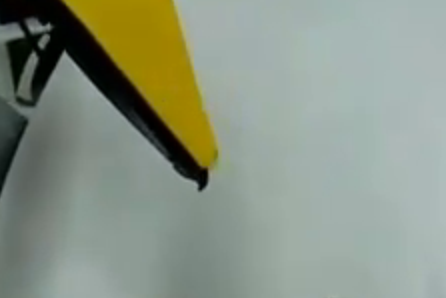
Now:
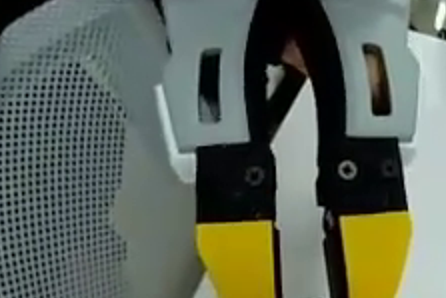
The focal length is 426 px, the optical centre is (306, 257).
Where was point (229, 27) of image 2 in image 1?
moved
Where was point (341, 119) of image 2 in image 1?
moved
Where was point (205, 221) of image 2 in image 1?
moved
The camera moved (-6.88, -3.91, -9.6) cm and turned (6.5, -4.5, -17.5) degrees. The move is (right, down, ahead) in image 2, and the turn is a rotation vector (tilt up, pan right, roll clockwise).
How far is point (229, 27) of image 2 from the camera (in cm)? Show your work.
In image 1: it moved, so can't triangulate
Estimated depth ≈ 11.0 cm
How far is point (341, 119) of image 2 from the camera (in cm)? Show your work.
In image 1: it moved, so can't triangulate
Estimated depth ≈ 12.1 cm
